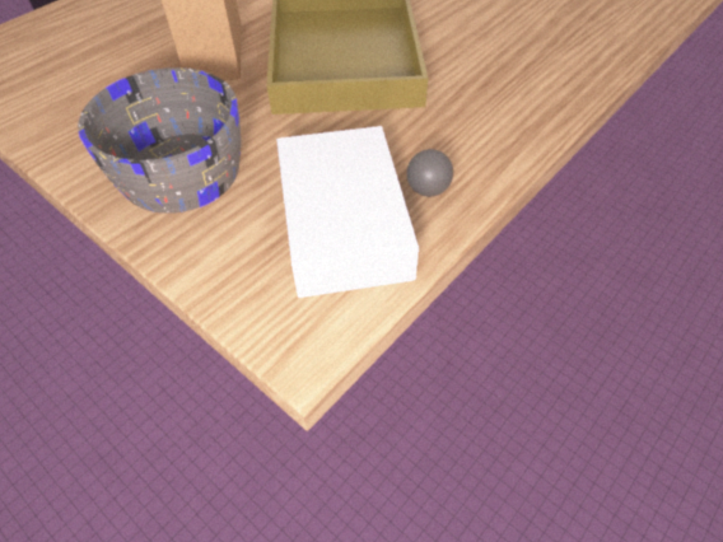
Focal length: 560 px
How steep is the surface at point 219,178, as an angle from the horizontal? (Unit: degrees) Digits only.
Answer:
78
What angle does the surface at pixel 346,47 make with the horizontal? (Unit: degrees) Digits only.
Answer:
0
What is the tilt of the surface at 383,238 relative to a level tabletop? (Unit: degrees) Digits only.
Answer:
0
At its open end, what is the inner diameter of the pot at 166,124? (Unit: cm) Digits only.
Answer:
12
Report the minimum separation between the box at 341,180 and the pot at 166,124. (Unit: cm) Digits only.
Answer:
3
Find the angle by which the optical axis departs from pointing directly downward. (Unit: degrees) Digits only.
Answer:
38
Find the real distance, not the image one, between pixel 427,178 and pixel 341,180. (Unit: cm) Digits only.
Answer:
8
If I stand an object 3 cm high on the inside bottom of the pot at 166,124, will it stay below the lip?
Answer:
yes
